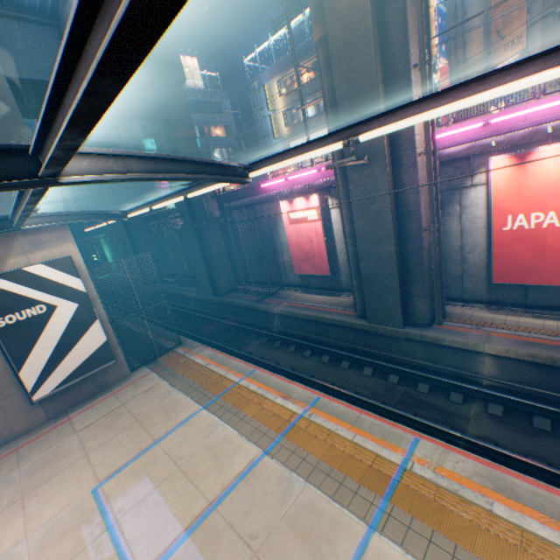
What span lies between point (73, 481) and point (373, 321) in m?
11.1

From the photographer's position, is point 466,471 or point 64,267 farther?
point 64,267

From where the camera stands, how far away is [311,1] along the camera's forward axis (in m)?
9.55

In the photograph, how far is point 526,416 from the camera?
780cm

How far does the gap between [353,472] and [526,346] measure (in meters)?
6.89

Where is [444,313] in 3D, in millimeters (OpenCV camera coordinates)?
(6590, 1346, 11188)

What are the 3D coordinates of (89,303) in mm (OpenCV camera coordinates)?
(-7046, 859, 10367)

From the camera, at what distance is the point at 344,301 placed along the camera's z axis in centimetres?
1495

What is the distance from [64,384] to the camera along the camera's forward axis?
9.95 meters

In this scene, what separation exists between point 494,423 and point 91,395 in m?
14.1

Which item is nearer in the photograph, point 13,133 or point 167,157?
point 167,157

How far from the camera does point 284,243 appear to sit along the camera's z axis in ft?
58.3

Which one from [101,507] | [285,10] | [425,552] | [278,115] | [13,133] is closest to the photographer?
[425,552]

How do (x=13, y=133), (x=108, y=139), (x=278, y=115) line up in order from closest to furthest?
1. (x=13, y=133)
2. (x=108, y=139)
3. (x=278, y=115)

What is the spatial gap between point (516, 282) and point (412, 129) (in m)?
6.41

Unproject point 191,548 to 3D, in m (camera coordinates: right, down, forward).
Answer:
(-1.70, 5.13, 5.35)

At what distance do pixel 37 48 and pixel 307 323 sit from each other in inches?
692

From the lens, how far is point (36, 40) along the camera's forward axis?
40.4 feet

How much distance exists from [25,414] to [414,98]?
16.9m

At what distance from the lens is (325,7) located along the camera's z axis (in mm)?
9008

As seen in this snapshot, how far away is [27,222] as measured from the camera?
337 inches

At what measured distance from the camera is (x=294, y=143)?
30828 millimetres

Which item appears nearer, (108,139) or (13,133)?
(13,133)
